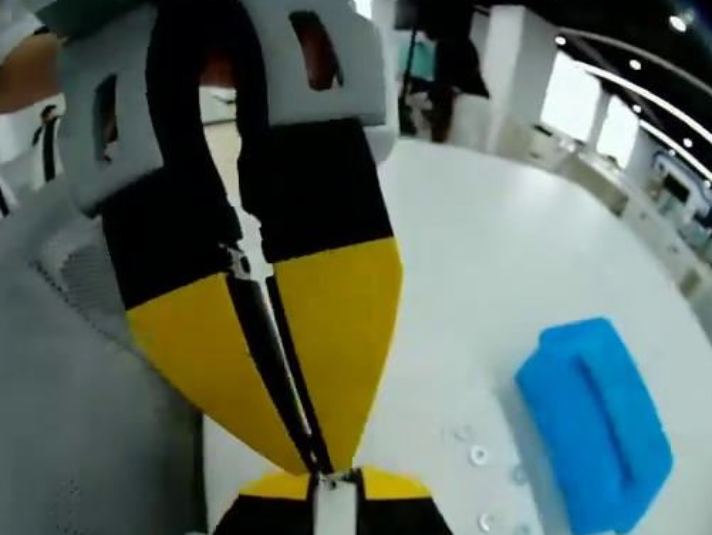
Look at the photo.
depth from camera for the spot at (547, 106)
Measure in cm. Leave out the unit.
333.0
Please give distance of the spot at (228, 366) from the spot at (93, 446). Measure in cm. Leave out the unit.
15.4
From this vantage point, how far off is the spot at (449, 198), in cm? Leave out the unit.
46.6
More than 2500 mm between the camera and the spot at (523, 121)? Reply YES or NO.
YES
